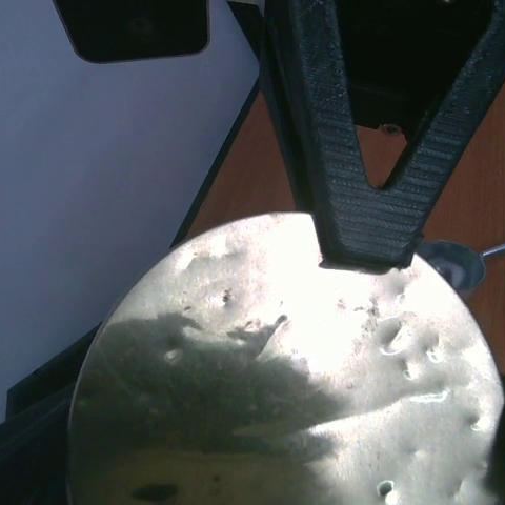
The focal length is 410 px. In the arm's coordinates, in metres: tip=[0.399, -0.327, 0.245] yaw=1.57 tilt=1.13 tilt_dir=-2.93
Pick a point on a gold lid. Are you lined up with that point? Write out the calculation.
Gold lid: at (280, 368)
Going straight down, the gripper lands at: (300, 402)
Gap right in the picture ≈ 0.007 m (measured in the arm's xy plane; from this camera angle, the point appears left of the landing spot)
Gap up in the picture ≈ -0.001 m
Picture right, in the arm's axes = (cos(yaw), sin(yaw)) = (cos(1.57), sin(1.57)) = (0.001, 1.000)
Picture up, in the arm's axes = (-sin(yaw), cos(yaw)) = (-1.000, 0.001)
Move = gap right × picture right + gap up × picture up = 0.007 × (0.001, 1.000) + (-0.001) × (-1.000, 0.001) = (0.001, 0.007) m
New position = tip + move = (0.399, -0.327) + (0.001, 0.007) = (0.400, -0.320) m
Distance to move = √(0.001² + 0.007²) = 0.007 m
Lined up (within 0.02 m)? 0.007 < 0.02, so yes
